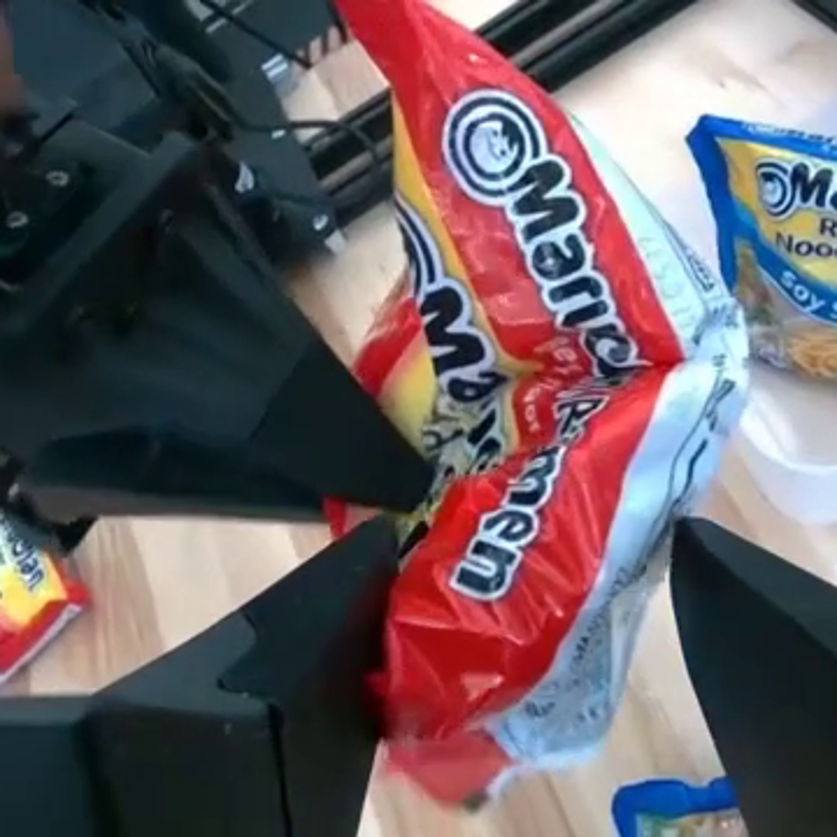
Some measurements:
Input: Does the blue packet at pixel (x=663, y=805) fail to be farther from the camera than the round logo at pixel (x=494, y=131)?
Output: no
Input: Project the centers of the round logo and the blue packet at pixel (x=663, y=805) onto the image's horizontal axis. Which end of the resulting interval, left or right, comes from the round logo?
Output: left
Input: If the blue packet at pixel (x=663, y=805) started tipping sideways toward the round logo, which side of the blue packet at pixel (x=663, y=805), left or right as the camera sees it, would need a brace?
Output: left
Input: Would a stick that only spans the distance from the camera to the round logo be long enough to touch the blue packet at pixel (x=663, y=805) from the camera?
Output: no
